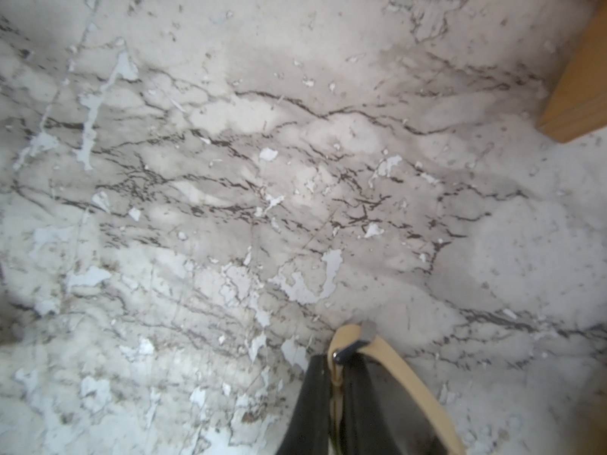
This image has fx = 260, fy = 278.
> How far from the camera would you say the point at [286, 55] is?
10.3 centimetres
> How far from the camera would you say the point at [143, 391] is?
10.4 centimetres
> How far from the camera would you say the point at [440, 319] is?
9.8 centimetres
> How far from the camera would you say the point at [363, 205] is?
10.1 centimetres
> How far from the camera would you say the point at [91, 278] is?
10.6 centimetres
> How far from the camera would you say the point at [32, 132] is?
10.8 centimetres
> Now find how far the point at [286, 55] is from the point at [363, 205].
6.4 centimetres
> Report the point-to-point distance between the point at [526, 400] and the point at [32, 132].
21.9 centimetres
